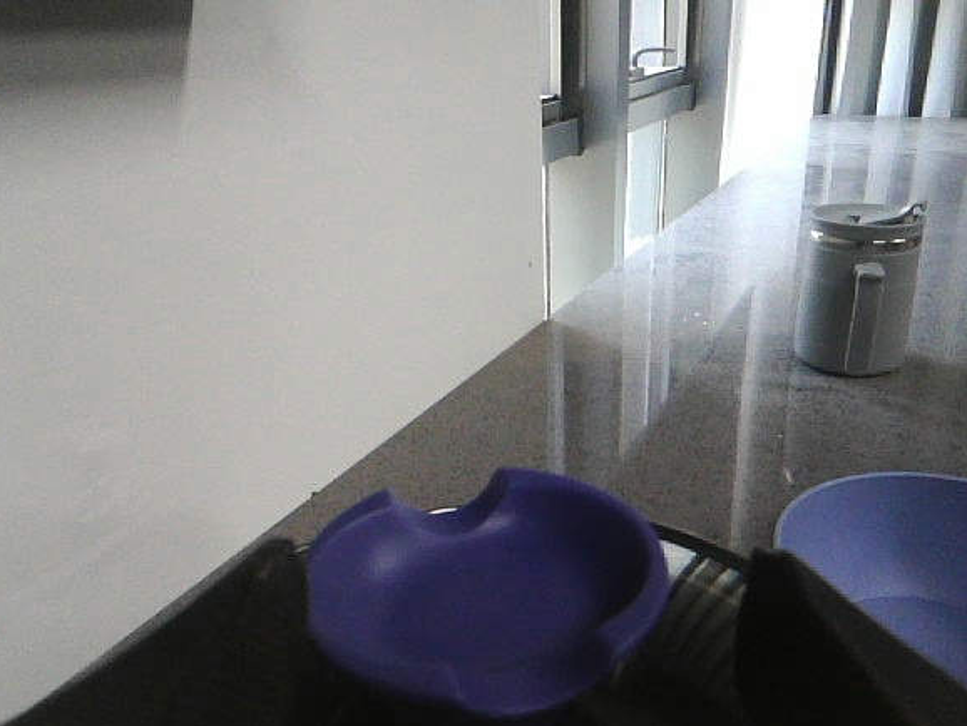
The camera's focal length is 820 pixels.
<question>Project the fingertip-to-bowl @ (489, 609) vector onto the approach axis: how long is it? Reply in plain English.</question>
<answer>About 20 mm.</answer>
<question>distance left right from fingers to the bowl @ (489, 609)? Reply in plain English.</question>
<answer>About 6 mm left.</answer>
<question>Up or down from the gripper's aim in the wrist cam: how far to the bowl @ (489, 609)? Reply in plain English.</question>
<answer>Go 16 mm down.</answer>
